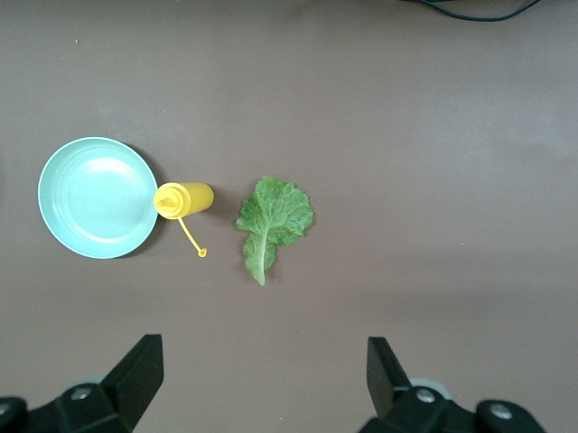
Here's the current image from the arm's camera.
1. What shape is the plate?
Round.
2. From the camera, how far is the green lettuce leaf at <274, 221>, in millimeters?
570 mm.
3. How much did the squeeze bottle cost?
Can't tell from the photo.
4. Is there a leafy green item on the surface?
Yes, there is.
